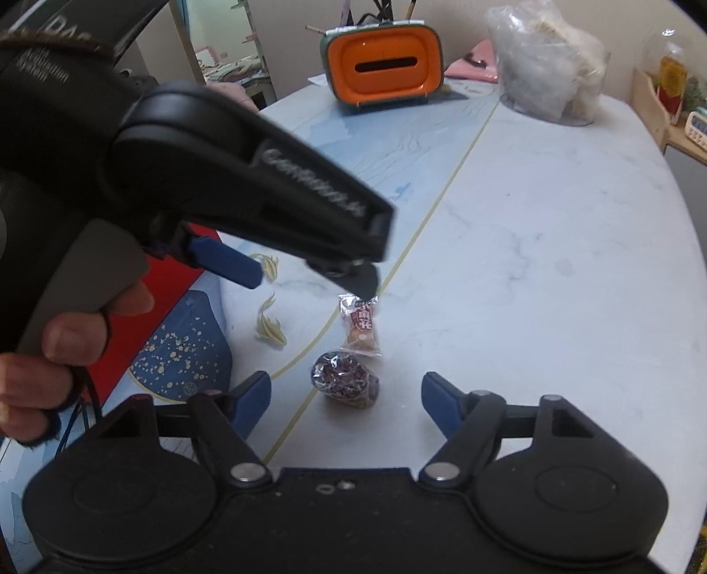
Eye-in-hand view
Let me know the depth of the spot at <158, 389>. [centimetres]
22.5 centimetres.
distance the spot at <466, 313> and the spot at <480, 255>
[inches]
2.3 inches.
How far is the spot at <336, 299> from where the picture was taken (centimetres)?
24.8 centimetres.
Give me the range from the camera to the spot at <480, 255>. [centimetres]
24.9 centimetres.
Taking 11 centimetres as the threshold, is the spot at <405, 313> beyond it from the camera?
Yes.
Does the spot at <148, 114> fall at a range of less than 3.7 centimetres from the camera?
No.
